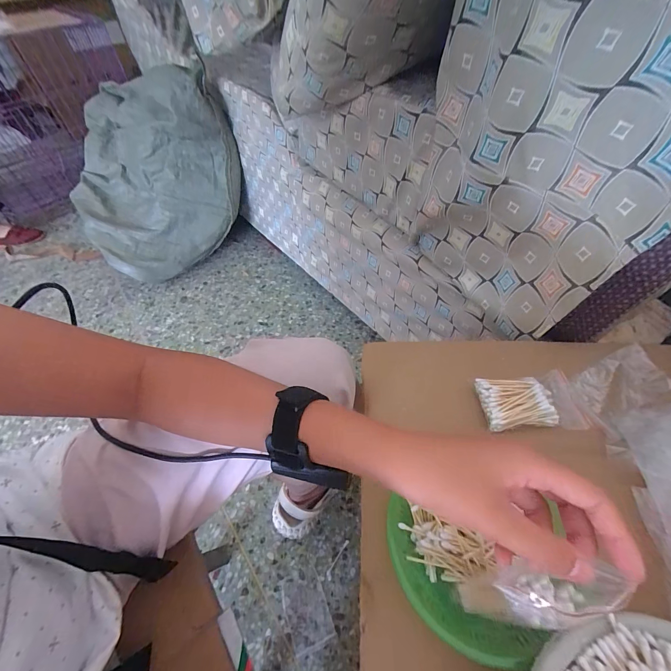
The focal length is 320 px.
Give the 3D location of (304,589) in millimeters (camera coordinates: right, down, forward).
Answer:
(-64, 514, 648)

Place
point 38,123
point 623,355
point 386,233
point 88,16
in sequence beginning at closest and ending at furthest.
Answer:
point 623,355 < point 386,233 < point 88,16 < point 38,123

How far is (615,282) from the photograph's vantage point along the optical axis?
0.37m

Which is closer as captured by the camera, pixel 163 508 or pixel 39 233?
pixel 163 508

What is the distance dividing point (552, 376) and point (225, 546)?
711 millimetres

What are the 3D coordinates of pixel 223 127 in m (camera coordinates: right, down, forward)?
(-0.342, -0.638, 0.978)

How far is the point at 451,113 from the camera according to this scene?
0.43m

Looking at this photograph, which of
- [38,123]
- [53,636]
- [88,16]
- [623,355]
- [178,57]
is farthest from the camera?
[38,123]

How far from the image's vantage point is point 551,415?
35.8 centimetres

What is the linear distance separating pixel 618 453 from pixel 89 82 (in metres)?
2.16

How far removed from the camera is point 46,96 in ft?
4.91

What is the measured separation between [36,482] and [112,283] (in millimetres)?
1099

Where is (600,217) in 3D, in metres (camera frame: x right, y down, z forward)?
(0.292, -0.130, 0.353)

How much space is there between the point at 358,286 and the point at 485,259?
42.2 cm

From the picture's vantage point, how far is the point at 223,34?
0.58m

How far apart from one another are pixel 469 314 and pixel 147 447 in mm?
555

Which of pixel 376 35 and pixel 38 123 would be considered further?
pixel 38 123

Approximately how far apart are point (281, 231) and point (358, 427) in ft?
3.33

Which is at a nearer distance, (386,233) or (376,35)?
(376,35)

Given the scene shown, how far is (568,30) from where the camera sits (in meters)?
0.28

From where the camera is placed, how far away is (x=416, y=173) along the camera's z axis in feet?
1.74

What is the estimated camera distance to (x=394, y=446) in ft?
0.70

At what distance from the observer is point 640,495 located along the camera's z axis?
0.980ft
